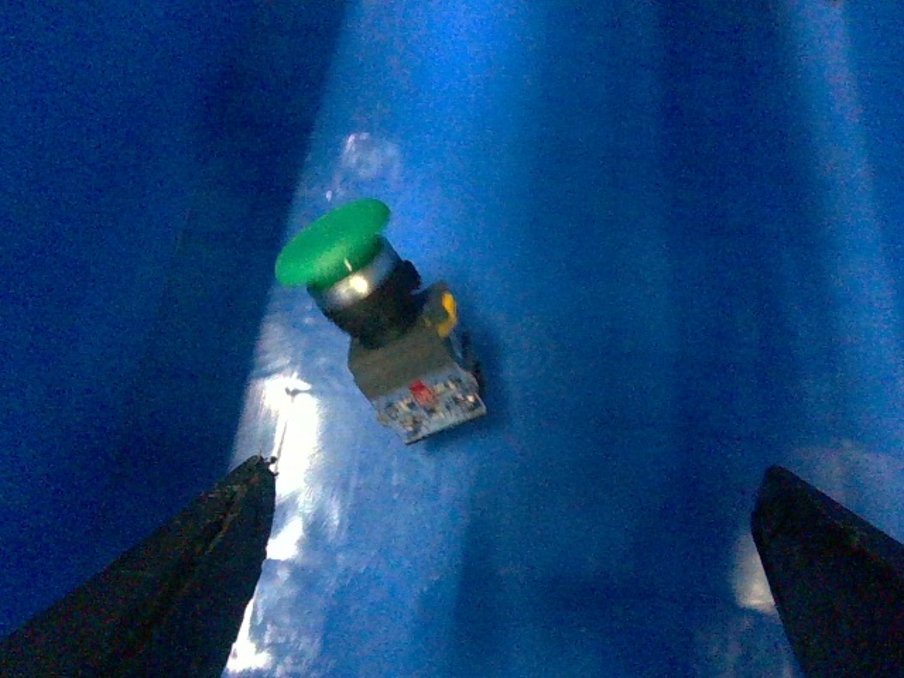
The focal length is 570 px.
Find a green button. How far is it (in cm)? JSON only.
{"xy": [341, 243], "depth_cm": 14.7}
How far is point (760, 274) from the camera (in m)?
0.234
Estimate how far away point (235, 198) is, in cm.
26.1
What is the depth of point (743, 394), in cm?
22.0
